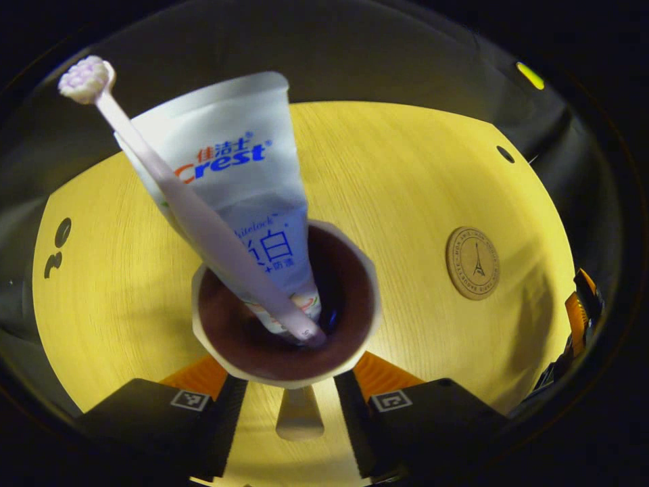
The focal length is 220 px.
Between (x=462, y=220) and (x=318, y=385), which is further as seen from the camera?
(x=462, y=220)

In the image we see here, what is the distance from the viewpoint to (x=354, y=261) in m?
0.088

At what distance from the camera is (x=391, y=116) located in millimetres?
281

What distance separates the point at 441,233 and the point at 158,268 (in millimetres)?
289

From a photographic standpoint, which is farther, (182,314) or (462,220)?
(462,220)

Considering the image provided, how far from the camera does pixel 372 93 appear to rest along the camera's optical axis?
25.3 centimetres

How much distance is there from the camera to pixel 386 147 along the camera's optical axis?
246 millimetres

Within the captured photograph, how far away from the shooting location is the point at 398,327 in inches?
6.75

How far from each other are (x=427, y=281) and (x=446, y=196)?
0.126 metres

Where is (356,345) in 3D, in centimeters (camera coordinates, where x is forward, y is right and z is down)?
(7.6, 1.4, 4.5)

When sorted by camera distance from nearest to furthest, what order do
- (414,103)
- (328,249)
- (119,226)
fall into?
(328,249) < (119,226) < (414,103)

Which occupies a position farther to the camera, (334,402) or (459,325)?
(459,325)

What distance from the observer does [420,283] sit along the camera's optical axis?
0.189 meters

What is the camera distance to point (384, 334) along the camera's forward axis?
16.8 cm

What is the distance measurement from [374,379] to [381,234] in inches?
5.75

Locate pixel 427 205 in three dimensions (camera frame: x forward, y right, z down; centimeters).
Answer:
(22.3, 11.8, -4.8)

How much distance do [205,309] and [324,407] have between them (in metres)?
0.156

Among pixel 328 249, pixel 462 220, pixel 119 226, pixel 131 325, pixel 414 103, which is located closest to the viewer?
pixel 328 249

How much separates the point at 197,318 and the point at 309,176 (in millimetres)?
188

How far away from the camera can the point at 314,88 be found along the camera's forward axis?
227 mm

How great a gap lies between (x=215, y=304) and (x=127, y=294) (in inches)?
6.30

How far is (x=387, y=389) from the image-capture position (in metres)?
0.072

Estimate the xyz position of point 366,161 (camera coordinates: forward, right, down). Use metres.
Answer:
(0.231, 0.051, -0.107)
